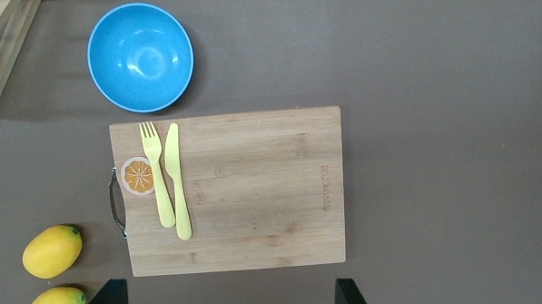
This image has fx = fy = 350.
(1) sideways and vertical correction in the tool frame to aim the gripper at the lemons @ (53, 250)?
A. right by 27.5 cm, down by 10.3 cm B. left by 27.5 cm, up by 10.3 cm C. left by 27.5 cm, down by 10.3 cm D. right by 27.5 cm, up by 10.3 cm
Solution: C
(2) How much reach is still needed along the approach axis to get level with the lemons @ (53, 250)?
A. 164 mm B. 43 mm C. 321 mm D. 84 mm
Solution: C
